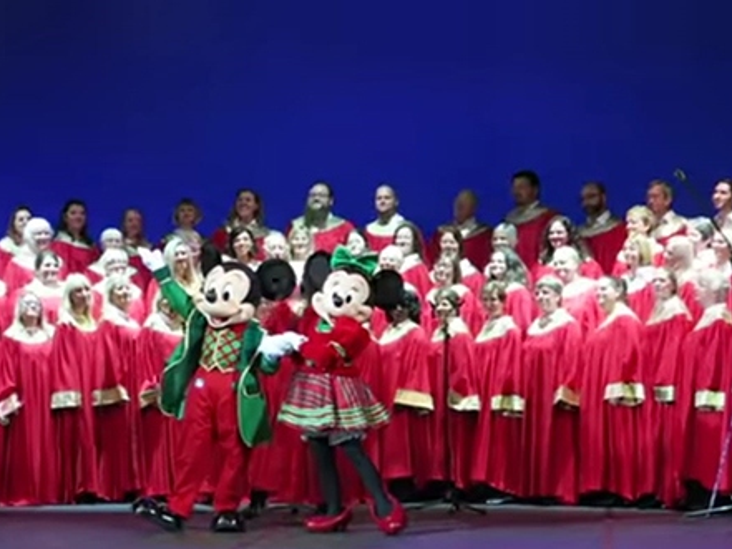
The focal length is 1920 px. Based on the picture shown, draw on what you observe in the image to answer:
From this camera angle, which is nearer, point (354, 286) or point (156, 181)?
point (354, 286)

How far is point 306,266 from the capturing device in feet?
33.0

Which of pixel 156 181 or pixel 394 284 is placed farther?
pixel 156 181

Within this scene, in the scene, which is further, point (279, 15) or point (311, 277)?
point (279, 15)

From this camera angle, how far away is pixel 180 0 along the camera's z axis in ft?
46.1

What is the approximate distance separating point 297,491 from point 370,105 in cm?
382

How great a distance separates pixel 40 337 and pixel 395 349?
6.80 feet

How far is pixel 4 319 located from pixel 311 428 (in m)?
2.78

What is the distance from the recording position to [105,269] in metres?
11.5

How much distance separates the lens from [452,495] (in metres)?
10.7

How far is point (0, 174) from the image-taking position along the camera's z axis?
13949mm

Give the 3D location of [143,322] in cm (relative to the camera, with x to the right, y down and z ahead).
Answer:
(-132, 29, 1137)

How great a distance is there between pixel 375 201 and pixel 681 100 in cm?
223

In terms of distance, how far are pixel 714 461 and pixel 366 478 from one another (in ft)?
7.09

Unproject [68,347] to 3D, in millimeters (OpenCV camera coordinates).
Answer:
(-1725, 424, 11116)

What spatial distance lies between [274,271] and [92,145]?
446 centimetres

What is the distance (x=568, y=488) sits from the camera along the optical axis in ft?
36.0

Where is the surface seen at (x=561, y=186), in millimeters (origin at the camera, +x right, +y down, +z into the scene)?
(1380, -620, 13554)

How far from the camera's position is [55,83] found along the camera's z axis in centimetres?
1403

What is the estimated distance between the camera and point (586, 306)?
36.9ft

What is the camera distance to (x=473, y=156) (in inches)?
539
